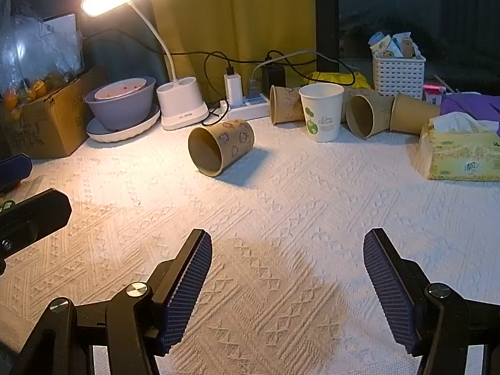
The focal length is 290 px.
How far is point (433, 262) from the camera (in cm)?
24.3
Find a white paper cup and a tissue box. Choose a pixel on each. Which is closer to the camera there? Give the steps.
White paper cup: at (322, 112), depth: about 43.4 cm
Tissue box: at (462, 155), depth: about 32.2 cm
Compare the depths: 32.2 < 43.4
Closer to the camera: tissue box
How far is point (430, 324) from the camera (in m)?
0.07
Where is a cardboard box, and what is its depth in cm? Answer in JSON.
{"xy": [44, 123], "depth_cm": 40.8}
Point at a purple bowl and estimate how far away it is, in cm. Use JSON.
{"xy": [121, 104], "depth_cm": 47.8}
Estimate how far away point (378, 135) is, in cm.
46.9
